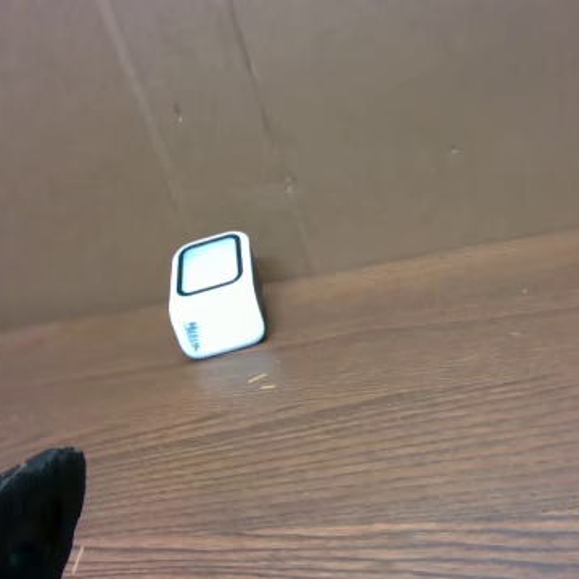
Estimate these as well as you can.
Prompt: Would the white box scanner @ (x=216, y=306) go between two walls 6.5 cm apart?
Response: Nope

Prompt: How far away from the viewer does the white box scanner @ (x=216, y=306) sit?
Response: That's 20.7 in.

